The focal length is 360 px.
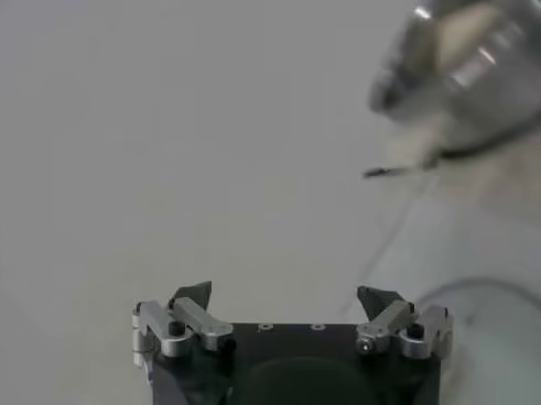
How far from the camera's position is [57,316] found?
60.8cm

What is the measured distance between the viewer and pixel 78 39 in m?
0.59

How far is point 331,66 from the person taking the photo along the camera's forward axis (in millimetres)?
633

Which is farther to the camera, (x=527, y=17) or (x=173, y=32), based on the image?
(x=173, y=32)

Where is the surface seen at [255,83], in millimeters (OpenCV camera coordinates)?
(-26, -202, 617)

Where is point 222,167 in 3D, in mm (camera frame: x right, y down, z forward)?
(-83, -59, 624)

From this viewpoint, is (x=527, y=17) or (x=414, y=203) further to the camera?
(x=414, y=203)

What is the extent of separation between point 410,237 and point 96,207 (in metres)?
0.53

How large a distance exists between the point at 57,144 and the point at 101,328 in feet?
1.05

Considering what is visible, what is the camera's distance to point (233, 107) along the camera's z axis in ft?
2.02

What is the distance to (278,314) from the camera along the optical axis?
2.164 ft

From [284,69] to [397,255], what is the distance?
367 mm

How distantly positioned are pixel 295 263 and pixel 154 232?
253 mm

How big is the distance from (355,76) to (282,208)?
0.26 metres

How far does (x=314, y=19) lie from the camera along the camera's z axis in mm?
626

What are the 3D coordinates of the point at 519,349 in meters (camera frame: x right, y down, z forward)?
(0.215, 0.127, 0.312)

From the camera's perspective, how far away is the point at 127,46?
594 millimetres

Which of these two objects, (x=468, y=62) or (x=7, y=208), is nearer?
(x=468, y=62)

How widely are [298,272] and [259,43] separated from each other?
0.40 meters

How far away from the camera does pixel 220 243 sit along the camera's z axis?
0.64 metres

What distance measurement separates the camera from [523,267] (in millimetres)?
354
